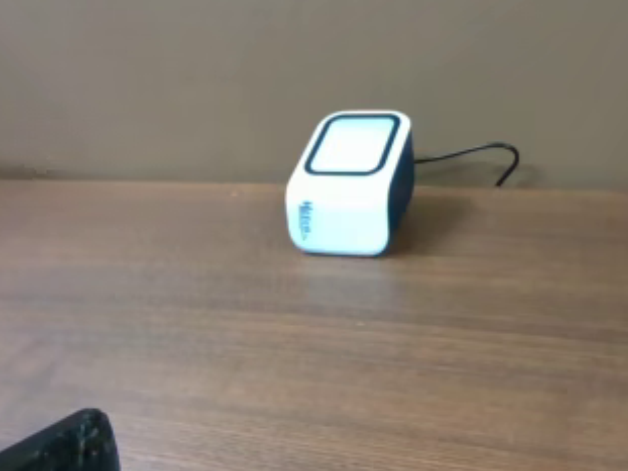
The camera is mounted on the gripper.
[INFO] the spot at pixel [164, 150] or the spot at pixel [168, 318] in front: The spot at pixel [168, 318]
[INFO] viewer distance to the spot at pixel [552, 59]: 54.9 cm
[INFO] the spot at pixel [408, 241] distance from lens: 55.0 cm
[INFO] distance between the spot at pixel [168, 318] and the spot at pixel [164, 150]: 31.3 cm
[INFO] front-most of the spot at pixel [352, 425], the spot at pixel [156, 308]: The spot at pixel [352, 425]
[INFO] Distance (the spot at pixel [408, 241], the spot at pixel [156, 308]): 20.4 cm
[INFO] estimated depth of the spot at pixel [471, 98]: 59.7 cm
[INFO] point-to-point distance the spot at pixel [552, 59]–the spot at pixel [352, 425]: 36.8 cm
